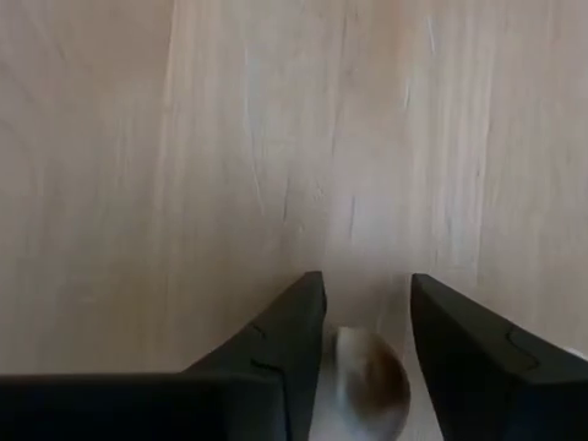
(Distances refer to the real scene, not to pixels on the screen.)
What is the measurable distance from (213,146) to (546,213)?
0.322 ft

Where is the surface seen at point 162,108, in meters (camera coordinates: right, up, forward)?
(-0.034, 0.029, 0.106)

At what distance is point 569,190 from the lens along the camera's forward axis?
11.3 centimetres

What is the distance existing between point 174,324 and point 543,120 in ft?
0.393

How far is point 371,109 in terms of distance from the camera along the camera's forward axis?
0.109 m

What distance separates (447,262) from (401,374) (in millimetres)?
34

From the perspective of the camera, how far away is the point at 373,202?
0.357 feet

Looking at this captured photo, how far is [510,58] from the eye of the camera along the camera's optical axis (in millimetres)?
113

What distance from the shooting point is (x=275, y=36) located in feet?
0.355

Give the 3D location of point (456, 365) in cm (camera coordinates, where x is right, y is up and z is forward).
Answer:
(3.2, -2.8, 7.4)

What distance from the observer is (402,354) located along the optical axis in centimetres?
10.8

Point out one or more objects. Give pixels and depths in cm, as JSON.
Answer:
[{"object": "bare wooden table", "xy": [82, 184], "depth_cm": 10.4}, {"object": "whitish garlic-like bulb", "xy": [370, 375], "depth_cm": 9.3}]

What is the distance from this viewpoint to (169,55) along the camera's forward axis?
10.6cm

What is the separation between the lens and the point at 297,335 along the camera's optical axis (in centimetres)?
7.2

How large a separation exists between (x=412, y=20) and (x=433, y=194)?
1.98 inches
